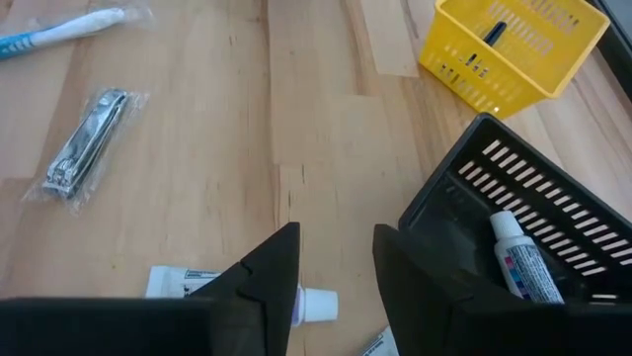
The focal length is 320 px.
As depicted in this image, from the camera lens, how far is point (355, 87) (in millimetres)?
265

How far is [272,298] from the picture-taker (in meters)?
0.065

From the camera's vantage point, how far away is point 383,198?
0.745ft

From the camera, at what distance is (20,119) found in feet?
0.640

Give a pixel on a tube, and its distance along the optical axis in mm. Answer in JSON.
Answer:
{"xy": [522, 259], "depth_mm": 204}

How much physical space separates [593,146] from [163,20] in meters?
0.396

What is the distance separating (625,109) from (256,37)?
383mm

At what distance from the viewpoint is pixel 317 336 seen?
0.592ft

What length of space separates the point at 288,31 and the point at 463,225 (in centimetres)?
21.1

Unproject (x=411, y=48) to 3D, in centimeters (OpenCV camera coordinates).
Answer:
(9.2, -12.3, 30.1)

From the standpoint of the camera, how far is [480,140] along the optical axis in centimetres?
21.6

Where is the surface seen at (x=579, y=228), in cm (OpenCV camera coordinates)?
(17.6, 3.3, 21.1)

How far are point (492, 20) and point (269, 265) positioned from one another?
37.7 centimetres

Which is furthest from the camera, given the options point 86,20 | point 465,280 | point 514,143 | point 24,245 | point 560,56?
point 560,56

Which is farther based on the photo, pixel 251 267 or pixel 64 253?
pixel 64 253

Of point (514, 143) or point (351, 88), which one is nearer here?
point (514, 143)

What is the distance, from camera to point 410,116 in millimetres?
265

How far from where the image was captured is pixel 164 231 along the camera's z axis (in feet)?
0.611

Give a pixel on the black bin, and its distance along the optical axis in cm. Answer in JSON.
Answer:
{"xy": [553, 227], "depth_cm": 22.1}
